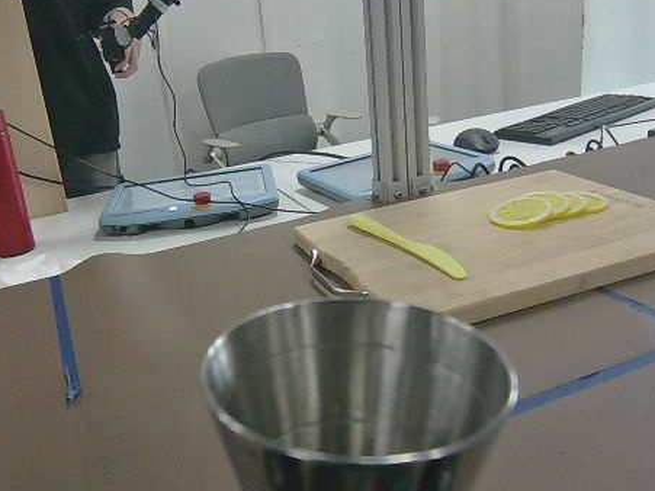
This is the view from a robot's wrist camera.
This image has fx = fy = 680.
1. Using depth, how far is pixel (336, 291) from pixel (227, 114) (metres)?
1.9
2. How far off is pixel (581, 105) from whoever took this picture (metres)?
1.6
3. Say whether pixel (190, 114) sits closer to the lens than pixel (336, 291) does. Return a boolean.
false
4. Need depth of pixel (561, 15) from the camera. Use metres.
2.5
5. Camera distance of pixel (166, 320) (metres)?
0.6
